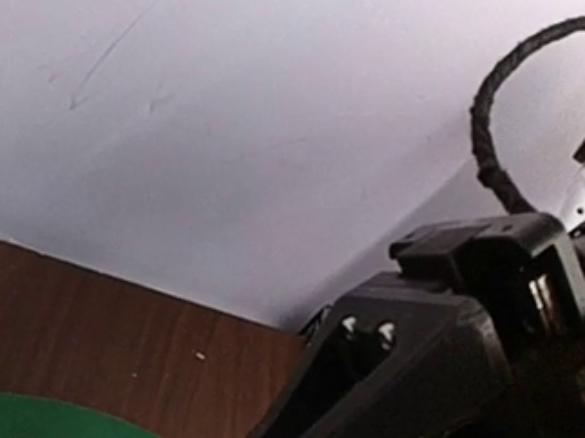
Between the surface at (x=435, y=19) and the surface at (x=55, y=58), how far is it (meters)? Tell me briefly.
0.332 m
Is the surface at (x=509, y=315) nearer the camera than the surface at (x=435, y=19) is? Write 1 for yes and 0 for no.
1
Would the surface at (x=448, y=339) be more than 0.08 m from the camera in this shot? Write 1 for yes and 0 for no.
1
Depth of the surface at (x=511, y=160) from the viewer (meters)? Tell me briefly.
0.571 m from the camera.
